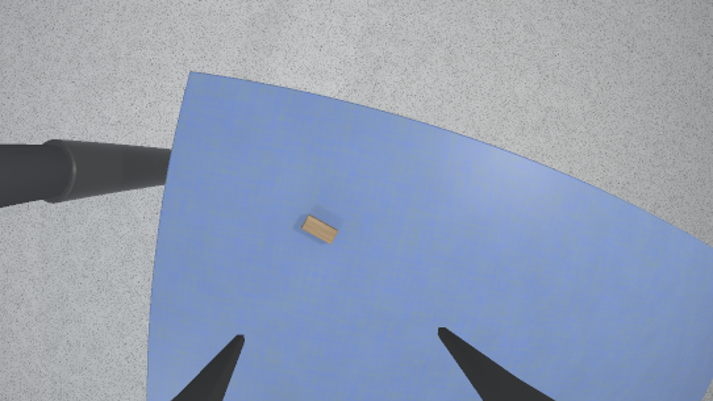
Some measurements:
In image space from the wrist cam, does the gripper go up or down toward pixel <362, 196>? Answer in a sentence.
In the gripper's camera frame, the direction toward pixel <362, 196> is up.
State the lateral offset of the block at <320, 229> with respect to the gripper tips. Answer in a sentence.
To be in line with the block at <320, 229>, the fingertips should slide 0.5 centimeters left.
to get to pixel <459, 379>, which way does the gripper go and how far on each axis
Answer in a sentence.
Seen from the gripper's frame, the fingertips reach pixel <459, 379> by moving 20.6 centimeters right, 23.3 centimeters down and 31.6 centimeters forward.
